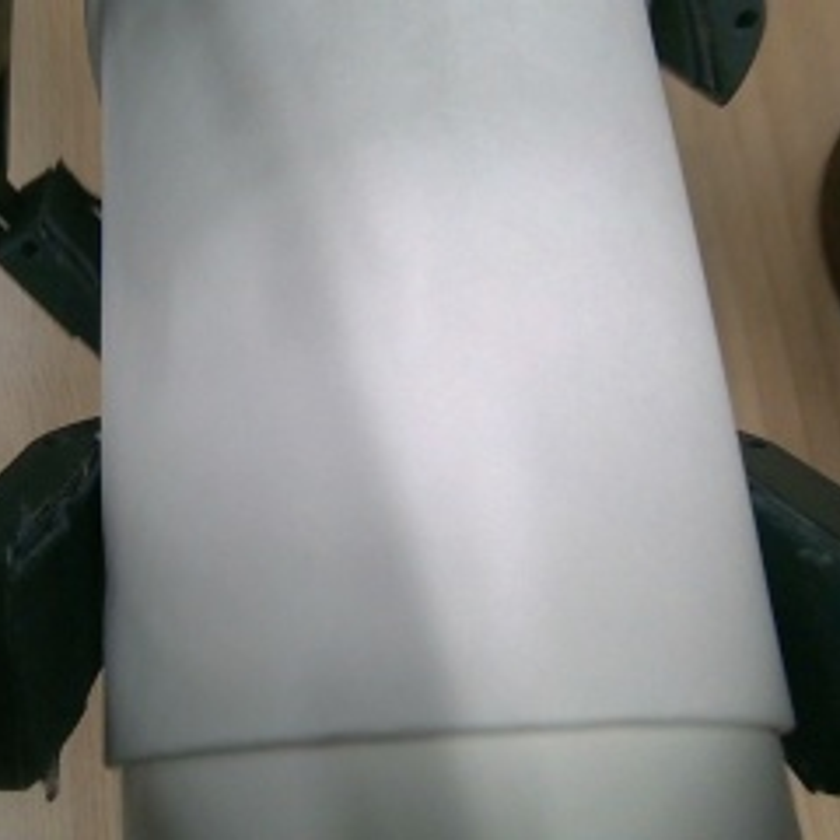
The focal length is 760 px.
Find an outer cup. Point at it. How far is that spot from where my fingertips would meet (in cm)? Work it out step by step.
Where the fingertips would meet: at (387, 464), depth ≈ 11.2 cm
Outer cup: at (411, 351), depth ≈ 6.3 cm
Forward = object depth - fingertip depth = 6.3 - 11.2 = -4.9 cm
Right of the fingertips ≈ -0.2 cm
Down from the fingertips ≈ -1.2 cm
Total distance = √(forward² + right² + down²) = √((-4.9)² + (-0.2)² + (-1.2)²) = 5.0 cm
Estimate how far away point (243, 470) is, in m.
0.064
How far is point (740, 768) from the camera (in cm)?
6.1
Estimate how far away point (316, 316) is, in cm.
6.5
